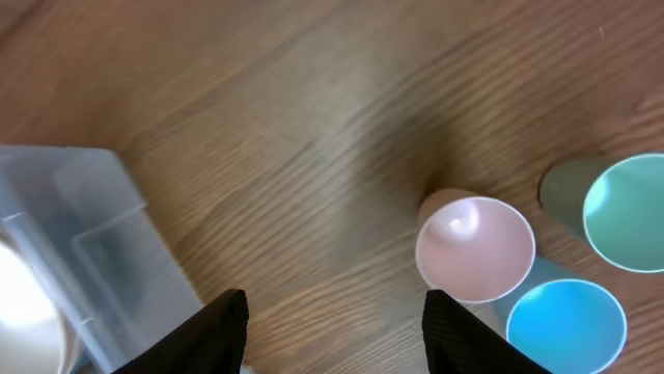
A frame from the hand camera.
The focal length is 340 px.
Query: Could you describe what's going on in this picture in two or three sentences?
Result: A camera looks down on a brown wood-grain surface with three cups, pink, teal green and blue, grouped together on the right. On the left is part of a translucent grey container with a round white object beside or inside it. Two black gripper fingers poke in from the bottom edge.
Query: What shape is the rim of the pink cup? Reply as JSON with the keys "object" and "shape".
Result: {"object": "pink cup rim", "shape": "round"}
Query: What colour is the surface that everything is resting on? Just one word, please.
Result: Brown
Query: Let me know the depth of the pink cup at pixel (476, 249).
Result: From the viewpoint of this photo, the pink cup at pixel (476, 249) is 27.9 cm away.
